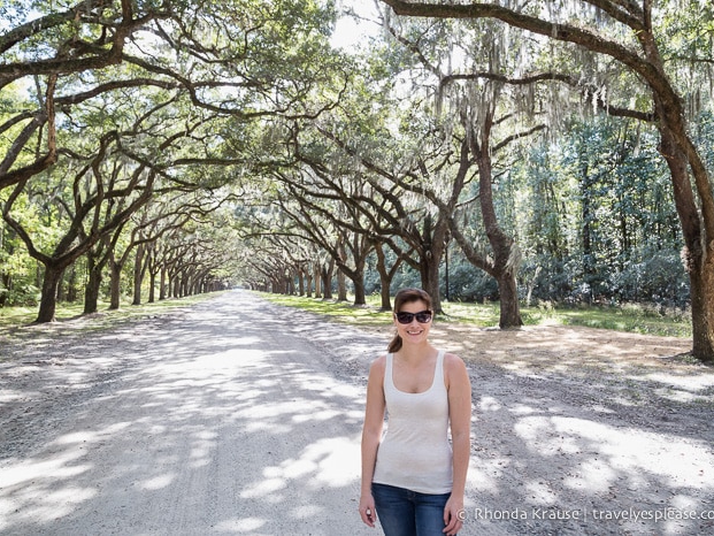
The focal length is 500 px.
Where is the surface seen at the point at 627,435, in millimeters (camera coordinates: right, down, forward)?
(2780, 1724, 5211)

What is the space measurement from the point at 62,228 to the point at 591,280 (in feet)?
121

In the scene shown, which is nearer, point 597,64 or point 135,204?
point 597,64

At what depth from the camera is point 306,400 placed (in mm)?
6438

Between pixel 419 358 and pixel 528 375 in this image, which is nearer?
pixel 419 358

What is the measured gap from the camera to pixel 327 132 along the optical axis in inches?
704

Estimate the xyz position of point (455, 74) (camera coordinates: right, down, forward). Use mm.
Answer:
(2579, -5072, 13076)

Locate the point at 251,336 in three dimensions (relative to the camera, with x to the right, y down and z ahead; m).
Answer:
(-3.16, 2.04, 14.66)

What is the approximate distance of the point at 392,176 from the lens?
63.7 ft

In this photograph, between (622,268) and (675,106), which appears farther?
(622,268)

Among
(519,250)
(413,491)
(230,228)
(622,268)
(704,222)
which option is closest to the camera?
(413,491)

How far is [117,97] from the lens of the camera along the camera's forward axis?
17.1 m

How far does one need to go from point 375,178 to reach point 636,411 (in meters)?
17.1

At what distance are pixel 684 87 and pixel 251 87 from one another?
10799mm

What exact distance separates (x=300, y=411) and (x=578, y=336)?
12.0 metres

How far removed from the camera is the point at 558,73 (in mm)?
12124

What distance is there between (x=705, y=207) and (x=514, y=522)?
28.9 feet

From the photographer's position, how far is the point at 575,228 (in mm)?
37186

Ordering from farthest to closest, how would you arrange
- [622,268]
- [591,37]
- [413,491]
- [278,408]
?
[622,268] → [591,37] → [278,408] → [413,491]

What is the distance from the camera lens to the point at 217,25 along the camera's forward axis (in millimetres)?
11346

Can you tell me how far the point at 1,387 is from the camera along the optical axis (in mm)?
7375

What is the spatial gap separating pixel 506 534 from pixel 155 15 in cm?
994

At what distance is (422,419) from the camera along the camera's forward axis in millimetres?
2166
